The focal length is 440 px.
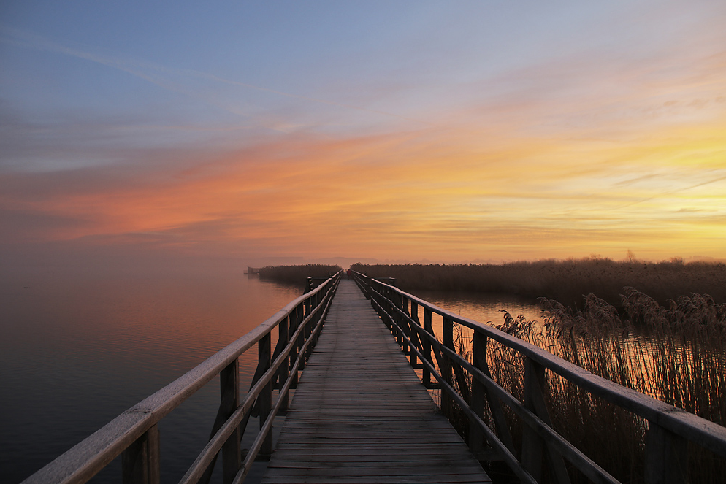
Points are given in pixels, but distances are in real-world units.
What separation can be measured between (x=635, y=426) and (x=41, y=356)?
2081 centimetres

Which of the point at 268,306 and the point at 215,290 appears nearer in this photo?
the point at 268,306

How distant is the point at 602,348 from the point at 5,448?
37.7 feet

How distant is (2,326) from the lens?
26621 millimetres

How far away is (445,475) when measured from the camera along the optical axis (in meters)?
3.56

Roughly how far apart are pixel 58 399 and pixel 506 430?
13234mm

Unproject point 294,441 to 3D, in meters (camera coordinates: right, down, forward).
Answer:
(-0.66, 1.92, 4.27)

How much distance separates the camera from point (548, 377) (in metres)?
6.72

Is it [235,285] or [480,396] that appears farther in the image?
[235,285]

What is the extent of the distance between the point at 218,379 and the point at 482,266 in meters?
30.2

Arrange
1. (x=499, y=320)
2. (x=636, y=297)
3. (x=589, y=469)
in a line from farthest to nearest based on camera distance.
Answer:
(x=499, y=320) → (x=636, y=297) → (x=589, y=469)

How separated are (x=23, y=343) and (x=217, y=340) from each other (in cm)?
958

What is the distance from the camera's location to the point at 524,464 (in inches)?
115

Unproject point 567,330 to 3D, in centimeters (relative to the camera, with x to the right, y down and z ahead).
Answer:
(373, 162, 812)

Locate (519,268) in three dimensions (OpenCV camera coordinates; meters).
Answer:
(12.62, 2.15, 35.84)

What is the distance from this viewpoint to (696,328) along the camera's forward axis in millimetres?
6167

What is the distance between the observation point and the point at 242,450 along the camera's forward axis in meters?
3.17

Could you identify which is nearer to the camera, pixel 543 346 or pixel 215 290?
pixel 543 346

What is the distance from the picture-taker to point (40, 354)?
723 inches

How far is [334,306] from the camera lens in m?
17.8

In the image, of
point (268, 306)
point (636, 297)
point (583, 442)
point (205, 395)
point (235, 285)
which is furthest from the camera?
point (235, 285)

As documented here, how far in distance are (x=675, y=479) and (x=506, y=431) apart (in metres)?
1.82

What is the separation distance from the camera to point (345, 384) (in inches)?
252
